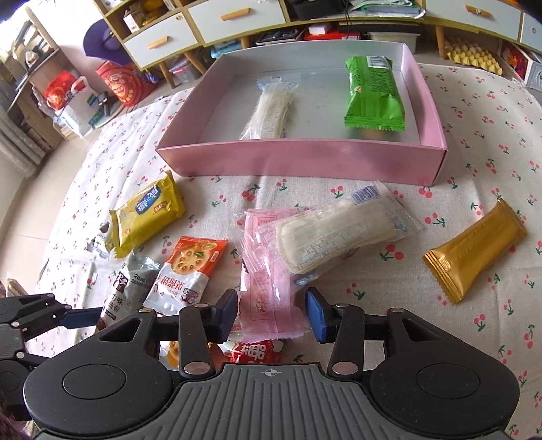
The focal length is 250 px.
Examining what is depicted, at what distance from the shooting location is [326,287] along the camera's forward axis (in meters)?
0.166

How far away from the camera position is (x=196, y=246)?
194 mm

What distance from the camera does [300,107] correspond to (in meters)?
0.253

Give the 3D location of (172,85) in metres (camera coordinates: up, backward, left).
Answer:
(0.770, -1.081, 0.516)

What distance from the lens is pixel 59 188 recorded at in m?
1.175

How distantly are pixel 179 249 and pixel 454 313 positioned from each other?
0.213 meters

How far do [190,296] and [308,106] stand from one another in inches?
8.79

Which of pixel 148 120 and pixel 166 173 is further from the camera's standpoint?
pixel 148 120

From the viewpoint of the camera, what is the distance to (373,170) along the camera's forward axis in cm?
17.9

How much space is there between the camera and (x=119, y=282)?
0.592 ft

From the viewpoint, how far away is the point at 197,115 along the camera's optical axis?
0.261 metres

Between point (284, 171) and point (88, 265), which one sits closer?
point (284, 171)

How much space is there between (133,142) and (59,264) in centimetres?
21.7

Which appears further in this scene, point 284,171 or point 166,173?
point 166,173

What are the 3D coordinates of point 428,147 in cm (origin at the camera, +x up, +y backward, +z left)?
(5.9, -14.1, -10.7)

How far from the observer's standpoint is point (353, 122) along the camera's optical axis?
0.202 meters

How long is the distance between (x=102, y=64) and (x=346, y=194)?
1.563m

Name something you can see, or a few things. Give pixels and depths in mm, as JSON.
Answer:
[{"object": "tablecloth", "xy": [474, 141], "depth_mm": 179}, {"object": "gold bar wrapper", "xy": [474, 252], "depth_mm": 133}, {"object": "pink packet", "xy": [267, 298], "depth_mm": 127}, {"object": "pink box", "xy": [298, 159], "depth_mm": 191}]
